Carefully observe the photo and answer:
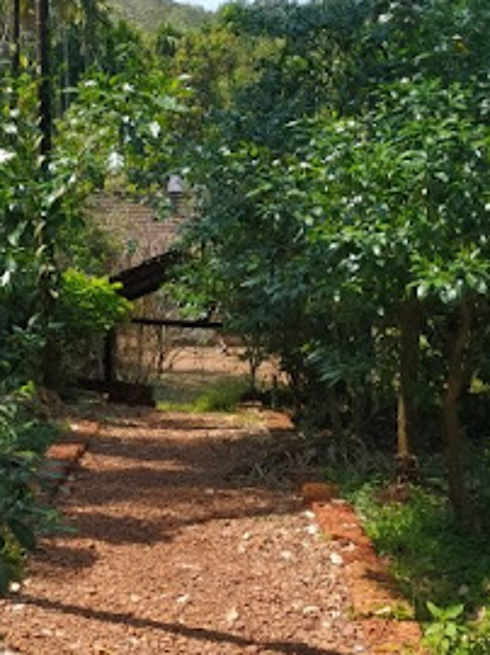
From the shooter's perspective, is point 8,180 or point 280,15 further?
point 280,15

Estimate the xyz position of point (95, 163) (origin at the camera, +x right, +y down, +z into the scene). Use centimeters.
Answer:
(-42, -46, 317)

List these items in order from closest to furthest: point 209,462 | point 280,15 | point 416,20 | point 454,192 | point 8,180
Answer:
point 8,180 → point 454,192 → point 416,20 → point 280,15 → point 209,462

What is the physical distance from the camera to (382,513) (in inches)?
252

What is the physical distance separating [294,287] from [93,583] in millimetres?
2162

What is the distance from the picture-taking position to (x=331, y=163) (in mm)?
4868

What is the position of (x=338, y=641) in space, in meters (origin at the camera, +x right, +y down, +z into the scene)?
(0.37, 1.27, 4.71)

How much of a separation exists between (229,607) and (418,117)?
227 centimetres

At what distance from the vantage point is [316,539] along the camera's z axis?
6156mm

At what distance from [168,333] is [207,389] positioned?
2.03m

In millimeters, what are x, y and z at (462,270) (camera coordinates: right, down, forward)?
(794, -211, 4240)

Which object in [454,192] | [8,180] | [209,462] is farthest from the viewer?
[209,462]

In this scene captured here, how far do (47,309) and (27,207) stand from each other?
4.23 ft

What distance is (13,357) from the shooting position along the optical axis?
3.17m

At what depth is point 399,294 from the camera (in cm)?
503

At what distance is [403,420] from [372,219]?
2.39 meters

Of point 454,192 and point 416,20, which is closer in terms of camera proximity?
point 454,192

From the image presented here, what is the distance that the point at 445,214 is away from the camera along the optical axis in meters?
4.33

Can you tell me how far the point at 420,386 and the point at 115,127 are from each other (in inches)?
146

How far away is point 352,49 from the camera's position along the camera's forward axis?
22.0 ft

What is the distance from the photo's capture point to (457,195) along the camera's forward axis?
4.35m

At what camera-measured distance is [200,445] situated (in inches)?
361
